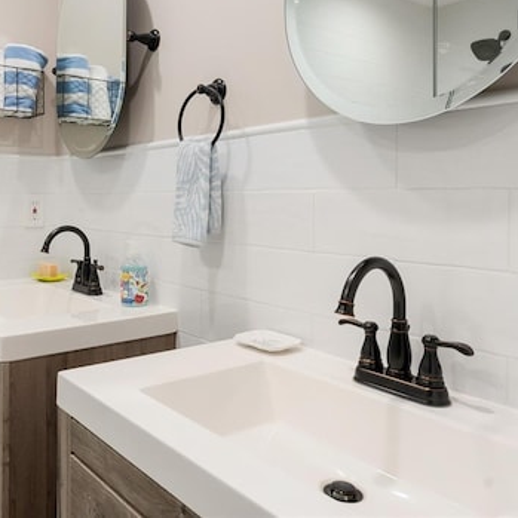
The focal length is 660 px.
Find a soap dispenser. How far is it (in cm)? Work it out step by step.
Location: (134, 279)
Edge pixels: (131, 244), (134, 306)
Size in the image = sqrt((134 - 131)**2 + (306 - 244)**2) = 62 px
Real size ~ 17.7 cm
Distance = focal length * real size / size in the image = 660 * 17.7 / 62 = 188.4 cm
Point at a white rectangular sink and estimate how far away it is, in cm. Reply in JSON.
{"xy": [40, 318], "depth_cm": 170.8}
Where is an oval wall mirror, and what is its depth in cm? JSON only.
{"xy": [91, 54], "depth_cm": 221.9}
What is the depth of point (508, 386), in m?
1.185
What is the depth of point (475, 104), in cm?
121.9
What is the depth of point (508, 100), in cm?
118.2
